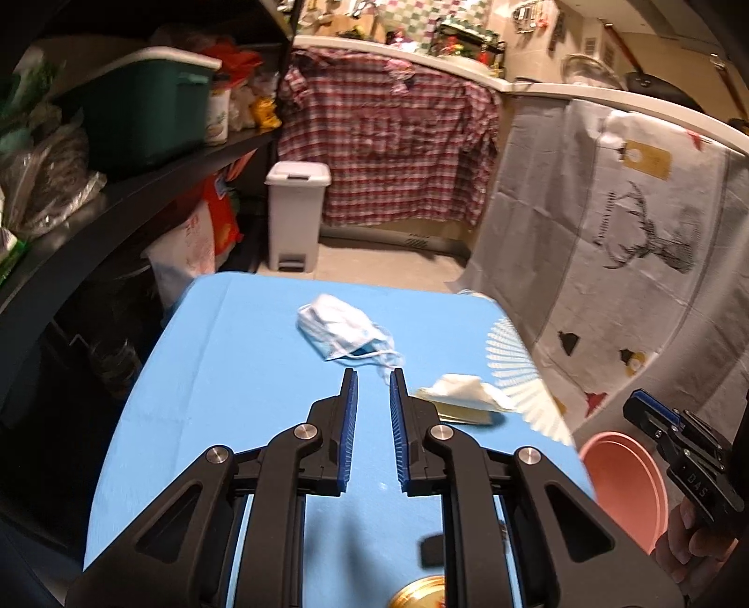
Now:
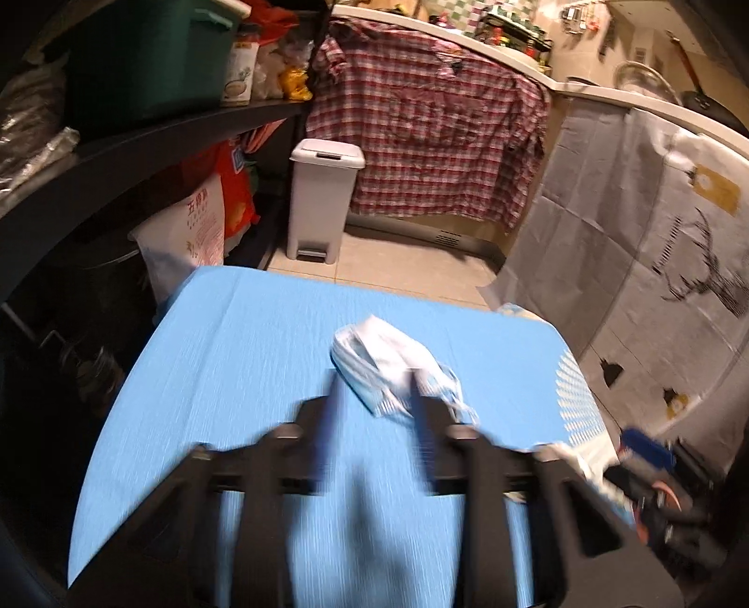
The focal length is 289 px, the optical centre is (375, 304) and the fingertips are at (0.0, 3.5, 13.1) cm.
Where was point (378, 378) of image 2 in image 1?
[328, 334]
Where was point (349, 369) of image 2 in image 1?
[308, 331]
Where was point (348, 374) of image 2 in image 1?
[308, 334]
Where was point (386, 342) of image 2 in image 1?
[332, 309]
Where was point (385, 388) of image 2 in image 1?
[332, 341]
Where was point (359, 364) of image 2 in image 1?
[314, 326]
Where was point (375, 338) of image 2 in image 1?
[324, 308]
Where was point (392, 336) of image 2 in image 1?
[337, 305]
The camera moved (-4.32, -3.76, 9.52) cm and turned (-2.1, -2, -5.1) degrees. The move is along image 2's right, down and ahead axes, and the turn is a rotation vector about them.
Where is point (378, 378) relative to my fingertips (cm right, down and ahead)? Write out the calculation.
Same point in image 1: (328, 334)
Lens distortion: small
Corrected for the turn = (328, 334) rotated by (2.1, 2, 5.1) degrees = (336, 319)
Parallax in y = 319 - 378 = -59 px
Pixels from centre = 319 - 304 = 15 px
Depth = (focal length × move down - pixels from centre × move ahead) / parallax = (289 × (-3.76) - 15 × 9.52) / (-59) = (-1086.64 - 142.8) / (-59) = -1229.44 / (-59) = 20.8 cm
Right of the camera = (x - centre x) × depth / focal length = (378 - 375) × 20.8 / 289 = 0.2 cm
Down from the camera = (y - centre y) × depth / focal length = (378 - 304) × 20.8 / 289 = 5.3 cm
Offset = (right, down, depth) - fingertips = (0.2, 5.3, 20.8) - (0.0, 3.5, 13.1) = (0.2, 1.8, 7.7) cm
Is that point where the fingertips would close? no
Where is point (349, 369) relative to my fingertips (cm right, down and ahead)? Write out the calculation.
Same point in image 1: (308, 331)
Lens distortion: small
Corrected for the turn = (308, 331) rotated by (2.1, 2, 5.1) degrees = (317, 315)
Parallax in y = 315 - 369 = -54 px
Pixels from centre = 315 - 304 = 11 px
Depth = (focal length × move down - pixels from centre × move ahead) / parallax = (289 × (-3.76) - 11 × 9.52) / (-54) = (-1086.64 - 104.72) / (-54) = -1191.36 / (-54) = 22.1 cm
Right of the camera = (x - centre x) × depth / focal length = (349 - 375) × 22.1 / 289 = -2.0 cm
Down from the camera = (y - centre y) × depth / focal length = (369 - 304) × 22.1 / 289 = 5.0 cm
Offset = (right, down, depth) - fingertips = (-2.0, 5.0, 22.1) - (0.0, 3.5, 13.1) = (-2.0, 1.5, 9.0) cm
Is that point where the fingertips would close? no
